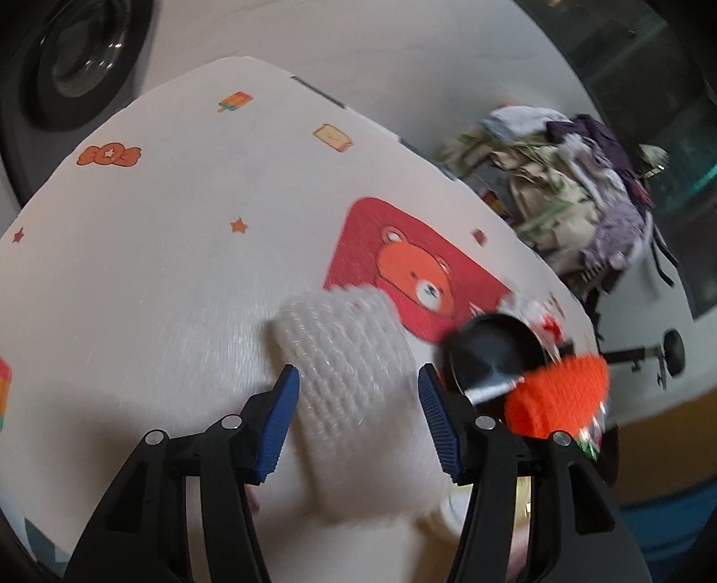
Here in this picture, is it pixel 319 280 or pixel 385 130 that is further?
pixel 385 130

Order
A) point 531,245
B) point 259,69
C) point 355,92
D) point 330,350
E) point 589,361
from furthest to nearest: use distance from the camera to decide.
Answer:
point 355,92
point 531,245
point 259,69
point 589,361
point 330,350

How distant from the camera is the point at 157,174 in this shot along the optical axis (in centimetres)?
14.7

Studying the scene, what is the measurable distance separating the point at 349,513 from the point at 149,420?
0.361 ft

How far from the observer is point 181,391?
0.116 metres

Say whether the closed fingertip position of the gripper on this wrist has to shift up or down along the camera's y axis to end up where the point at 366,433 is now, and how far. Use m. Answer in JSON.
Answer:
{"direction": "down", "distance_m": 0.026}

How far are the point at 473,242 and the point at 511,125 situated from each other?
0.714 meters

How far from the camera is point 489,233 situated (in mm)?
364

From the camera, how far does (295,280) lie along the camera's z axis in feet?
0.578

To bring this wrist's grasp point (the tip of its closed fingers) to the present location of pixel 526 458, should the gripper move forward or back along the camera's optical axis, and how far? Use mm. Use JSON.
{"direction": "back", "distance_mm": 71}

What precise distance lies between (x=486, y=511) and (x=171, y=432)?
0.455ft

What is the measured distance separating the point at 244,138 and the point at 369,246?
5.86 inches

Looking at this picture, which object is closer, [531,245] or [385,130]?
[385,130]

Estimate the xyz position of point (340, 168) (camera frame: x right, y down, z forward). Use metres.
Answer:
(-0.016, -0.126, 0.248)

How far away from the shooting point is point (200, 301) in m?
0.139

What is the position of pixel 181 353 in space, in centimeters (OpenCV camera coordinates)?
(-9.2, 2.9, 12.3)

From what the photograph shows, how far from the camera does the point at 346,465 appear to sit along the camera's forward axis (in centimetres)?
11.0

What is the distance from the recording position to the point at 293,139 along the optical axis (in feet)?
0.758

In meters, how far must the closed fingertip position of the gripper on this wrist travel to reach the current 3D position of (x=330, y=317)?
0.028

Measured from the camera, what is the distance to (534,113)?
65.2 centimetres

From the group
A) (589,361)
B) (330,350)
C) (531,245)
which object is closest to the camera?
(330,350)

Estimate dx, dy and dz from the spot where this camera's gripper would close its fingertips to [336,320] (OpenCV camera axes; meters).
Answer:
(-0.009, -0.024, 0.004)

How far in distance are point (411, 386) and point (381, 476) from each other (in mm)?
47

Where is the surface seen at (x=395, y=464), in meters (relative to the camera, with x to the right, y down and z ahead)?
(0.018, 0.077, 0.111)

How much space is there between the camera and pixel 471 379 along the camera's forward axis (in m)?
0.187

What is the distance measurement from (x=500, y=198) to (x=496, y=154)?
0.170 meters
